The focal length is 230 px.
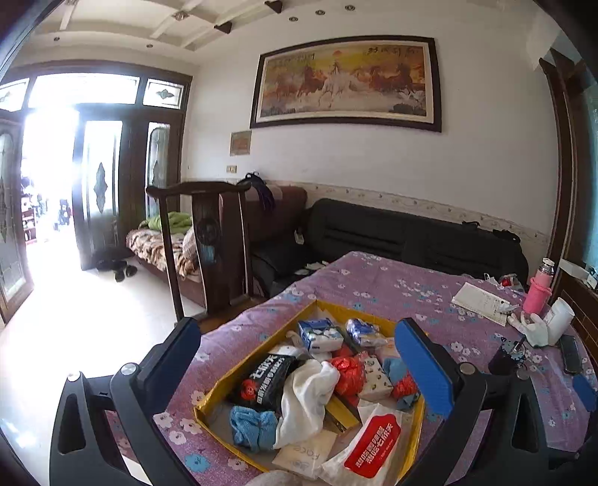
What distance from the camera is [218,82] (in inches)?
92.41

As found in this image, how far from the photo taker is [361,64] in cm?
153.6

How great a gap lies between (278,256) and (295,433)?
136.3cm

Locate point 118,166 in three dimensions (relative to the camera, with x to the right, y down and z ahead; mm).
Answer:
(-2250, -1059, 2072)

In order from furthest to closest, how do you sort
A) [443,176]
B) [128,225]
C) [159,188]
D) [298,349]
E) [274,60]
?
[128,225] > [274,60] > [443,176] > [159,188] > [298,349]

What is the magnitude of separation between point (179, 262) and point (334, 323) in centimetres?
155.6

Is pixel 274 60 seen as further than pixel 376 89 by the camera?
Yes

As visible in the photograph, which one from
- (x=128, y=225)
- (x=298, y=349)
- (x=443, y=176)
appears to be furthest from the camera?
(x=128, y=225)

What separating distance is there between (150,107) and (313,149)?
234.4 centimetres

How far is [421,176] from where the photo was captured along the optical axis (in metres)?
1.591

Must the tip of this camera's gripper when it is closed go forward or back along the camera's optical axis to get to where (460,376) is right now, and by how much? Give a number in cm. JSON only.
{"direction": "back", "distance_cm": 7.3}

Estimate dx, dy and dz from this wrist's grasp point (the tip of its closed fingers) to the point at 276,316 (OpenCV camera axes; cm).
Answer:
(-4.2, 9.0, 30.3)

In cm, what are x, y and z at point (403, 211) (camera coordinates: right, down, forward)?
(86.7, -33.4, 173.6)

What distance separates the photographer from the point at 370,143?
68.38 inches

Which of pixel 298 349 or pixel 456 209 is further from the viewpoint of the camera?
pixel 456 209

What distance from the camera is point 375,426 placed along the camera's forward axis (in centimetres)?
18.0

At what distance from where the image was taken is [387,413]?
19.3cm

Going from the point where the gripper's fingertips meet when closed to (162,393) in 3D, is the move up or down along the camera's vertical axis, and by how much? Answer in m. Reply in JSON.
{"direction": "down", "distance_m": 0.017}

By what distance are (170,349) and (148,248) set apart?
227.6 centimetres

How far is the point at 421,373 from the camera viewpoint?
7.6cm

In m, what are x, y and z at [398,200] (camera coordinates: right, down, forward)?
(0.825, -0.424, 1.738)

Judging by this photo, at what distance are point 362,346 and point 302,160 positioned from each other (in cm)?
203.9

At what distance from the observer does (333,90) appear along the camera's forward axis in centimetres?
173.8

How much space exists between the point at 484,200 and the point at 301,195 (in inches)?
63.11

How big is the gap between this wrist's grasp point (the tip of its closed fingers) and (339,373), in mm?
170

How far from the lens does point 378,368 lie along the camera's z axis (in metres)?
0.292

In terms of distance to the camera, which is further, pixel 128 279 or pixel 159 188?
pixel 128 279
